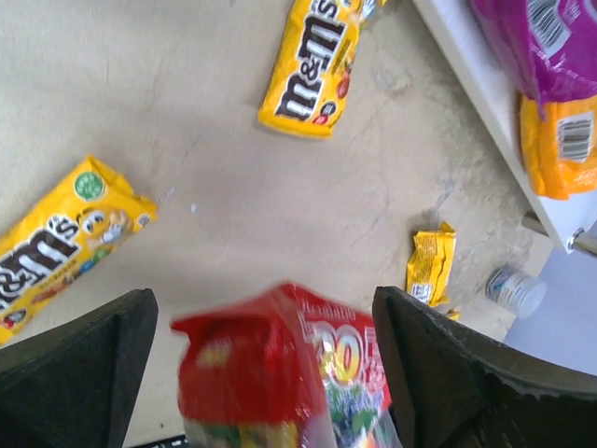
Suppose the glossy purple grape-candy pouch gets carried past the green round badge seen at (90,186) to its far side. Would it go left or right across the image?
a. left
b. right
a
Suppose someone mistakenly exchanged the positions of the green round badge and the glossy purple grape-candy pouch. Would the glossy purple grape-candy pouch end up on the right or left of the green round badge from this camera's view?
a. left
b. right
a
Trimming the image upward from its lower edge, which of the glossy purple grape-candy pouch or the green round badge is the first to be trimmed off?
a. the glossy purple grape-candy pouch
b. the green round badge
b
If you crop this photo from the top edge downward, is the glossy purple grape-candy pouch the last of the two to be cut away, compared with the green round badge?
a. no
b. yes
a
